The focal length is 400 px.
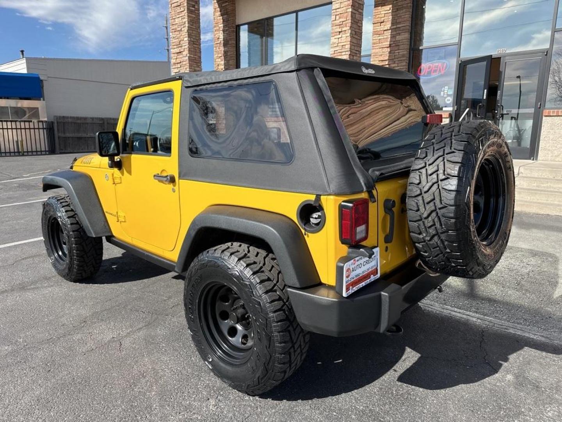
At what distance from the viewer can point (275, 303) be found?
216 cm

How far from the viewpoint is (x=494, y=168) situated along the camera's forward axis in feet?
8.63

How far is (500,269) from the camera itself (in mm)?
4379

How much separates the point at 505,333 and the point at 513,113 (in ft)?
24.9

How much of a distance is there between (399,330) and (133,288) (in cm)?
269

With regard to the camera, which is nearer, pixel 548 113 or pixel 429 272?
pixel 429 272

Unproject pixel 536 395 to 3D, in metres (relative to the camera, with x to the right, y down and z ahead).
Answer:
(1.53, 1.10, 2.42)

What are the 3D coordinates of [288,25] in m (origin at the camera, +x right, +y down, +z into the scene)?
(0.21, -5.48, 11.97)

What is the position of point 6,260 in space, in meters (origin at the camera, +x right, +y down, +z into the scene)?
(-3.32, 0.59, 4.90)

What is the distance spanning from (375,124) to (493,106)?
27.0 ft

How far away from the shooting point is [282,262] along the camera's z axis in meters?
2.12

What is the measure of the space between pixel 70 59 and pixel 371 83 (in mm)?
27716

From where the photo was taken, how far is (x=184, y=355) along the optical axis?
9.38 ft

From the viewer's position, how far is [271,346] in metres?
2.18

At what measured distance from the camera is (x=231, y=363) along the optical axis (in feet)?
8.12

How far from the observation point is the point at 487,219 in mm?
2680

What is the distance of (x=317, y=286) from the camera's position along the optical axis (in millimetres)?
2146

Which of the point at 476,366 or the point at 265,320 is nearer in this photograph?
the point at 265,320

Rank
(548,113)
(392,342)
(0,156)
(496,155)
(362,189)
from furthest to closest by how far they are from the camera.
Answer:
1. (0,156)
2. (548,113)
3. (392,342)
4. (496,155)
5. (362,189)

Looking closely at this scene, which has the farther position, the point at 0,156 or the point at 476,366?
the point at 0,156

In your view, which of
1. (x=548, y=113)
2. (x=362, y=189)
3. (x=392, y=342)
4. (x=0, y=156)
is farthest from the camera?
(x=0, y=156)

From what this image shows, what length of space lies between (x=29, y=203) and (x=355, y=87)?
8.27 metres

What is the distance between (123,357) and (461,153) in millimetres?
2552
